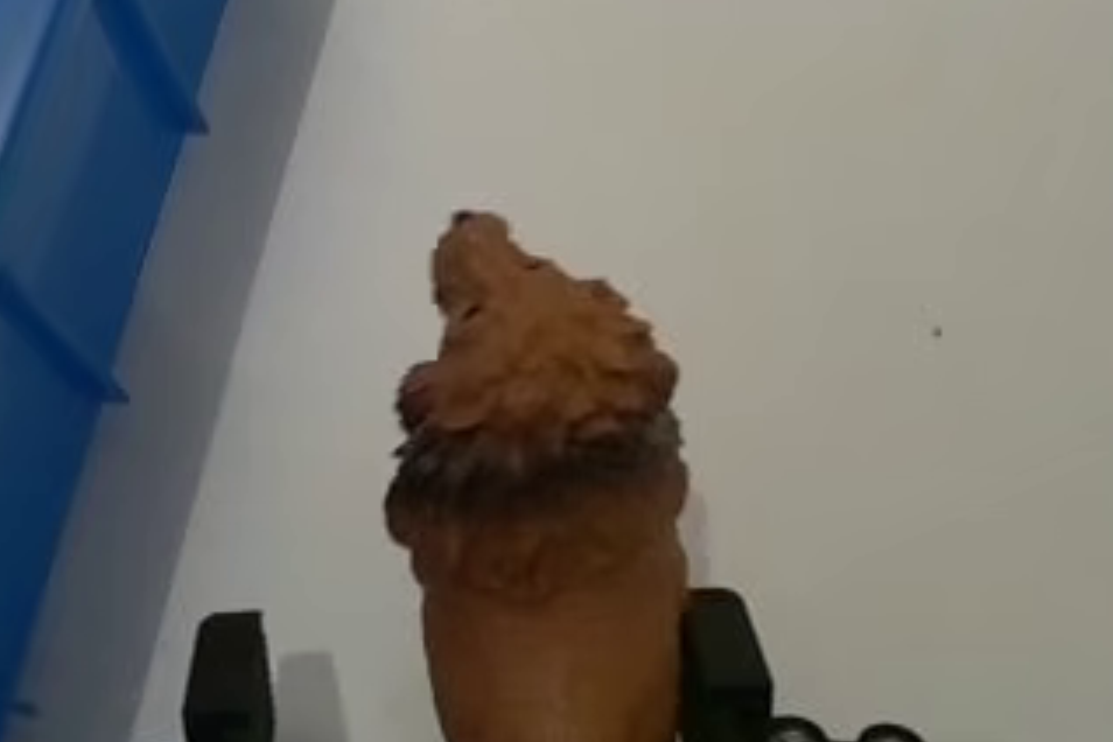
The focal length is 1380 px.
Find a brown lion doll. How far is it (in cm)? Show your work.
Position in the image: (533, 498)
Endpoints: (418, 577), (687, 577)
Size in pixels = 687 − 418 = 269 px
Real size ≈ 3.1 cm
Distance = focal length × real size ÷ size in pixels = 1380 × 3.1 ÷ 269 = 15.9 cm
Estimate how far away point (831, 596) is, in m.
0.20
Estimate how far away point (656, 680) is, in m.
0.15
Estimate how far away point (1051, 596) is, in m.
0.19
